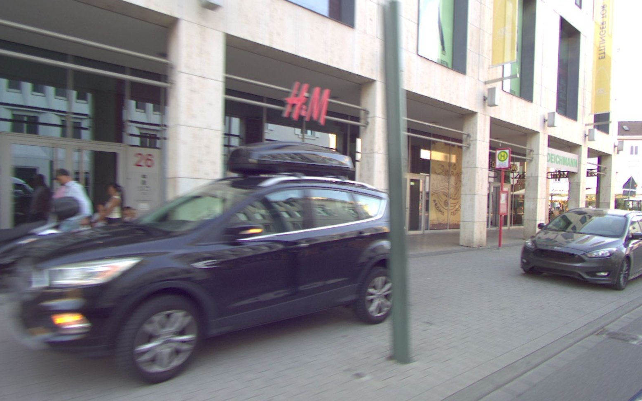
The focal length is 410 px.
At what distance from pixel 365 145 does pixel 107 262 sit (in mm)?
8085

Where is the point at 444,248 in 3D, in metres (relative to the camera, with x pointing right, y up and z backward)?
(3.60, -1.37, -12.17)

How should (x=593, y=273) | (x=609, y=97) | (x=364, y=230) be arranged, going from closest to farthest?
(x=364, y=230), (x=593, y=273), (x=609, y=97)

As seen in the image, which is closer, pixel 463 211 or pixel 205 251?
pixel 205 251

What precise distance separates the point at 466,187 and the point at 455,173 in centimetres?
524

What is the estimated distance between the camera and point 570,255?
7.98 m

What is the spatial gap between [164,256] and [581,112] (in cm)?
2158

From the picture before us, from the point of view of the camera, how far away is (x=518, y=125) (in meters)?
16.1

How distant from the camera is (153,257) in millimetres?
3021

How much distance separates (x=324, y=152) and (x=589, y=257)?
5.78m

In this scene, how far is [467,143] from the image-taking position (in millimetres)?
13468

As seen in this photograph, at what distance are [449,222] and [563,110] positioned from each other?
7.73m

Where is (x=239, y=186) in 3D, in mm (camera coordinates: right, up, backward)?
(-858, 139, -4229)

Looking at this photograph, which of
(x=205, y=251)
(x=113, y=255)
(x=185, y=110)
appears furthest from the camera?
(x=185, y=110)

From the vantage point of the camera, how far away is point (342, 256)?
447 cm

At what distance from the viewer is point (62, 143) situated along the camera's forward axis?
8.47m

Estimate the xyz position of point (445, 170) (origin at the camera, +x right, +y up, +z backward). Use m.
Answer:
(5.41, 1.24, -18.21)

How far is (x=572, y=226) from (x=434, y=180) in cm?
772

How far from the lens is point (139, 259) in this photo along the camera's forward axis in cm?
309

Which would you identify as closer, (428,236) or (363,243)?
(363,243)

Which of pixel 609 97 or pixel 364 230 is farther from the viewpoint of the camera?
pixel 609 97

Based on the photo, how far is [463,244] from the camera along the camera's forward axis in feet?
44.6

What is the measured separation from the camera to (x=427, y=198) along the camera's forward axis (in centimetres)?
1732
